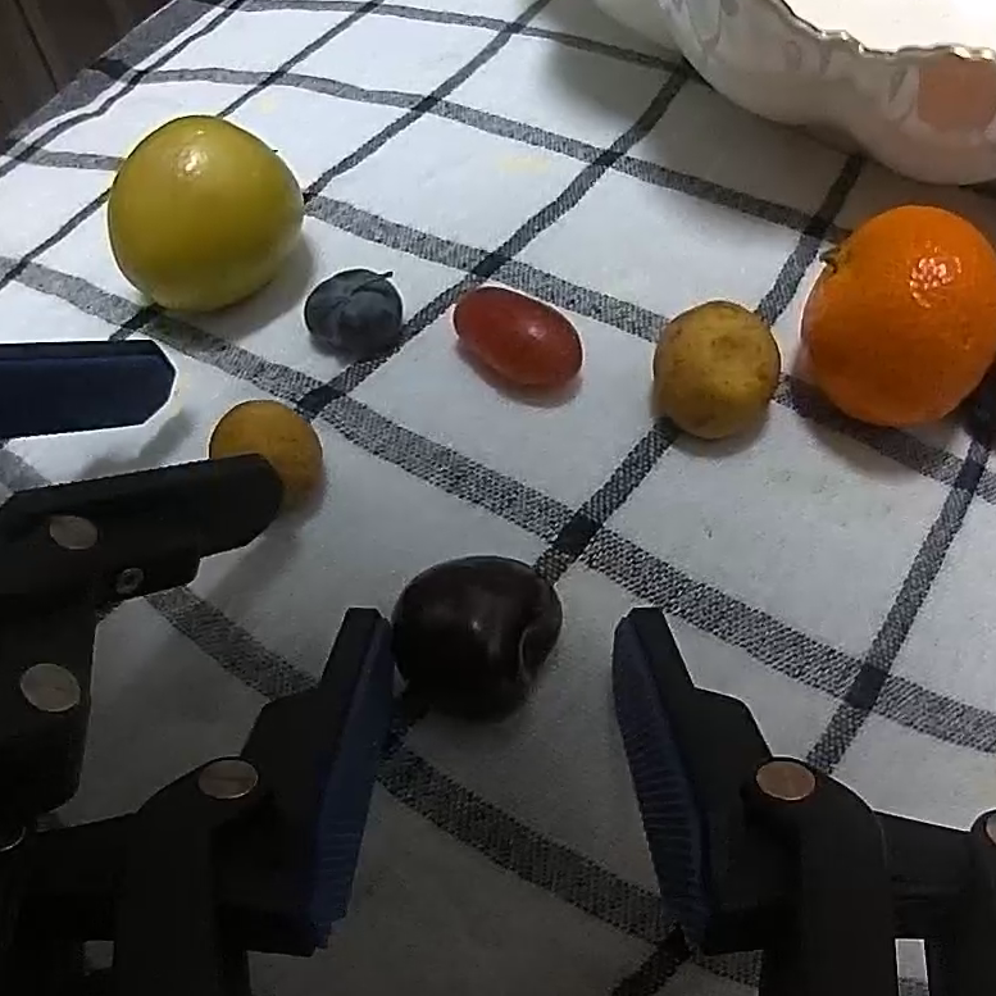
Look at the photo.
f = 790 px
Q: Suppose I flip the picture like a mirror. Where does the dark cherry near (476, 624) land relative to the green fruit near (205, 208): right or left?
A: left
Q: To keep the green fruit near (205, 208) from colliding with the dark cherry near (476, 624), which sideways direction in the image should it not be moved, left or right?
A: right
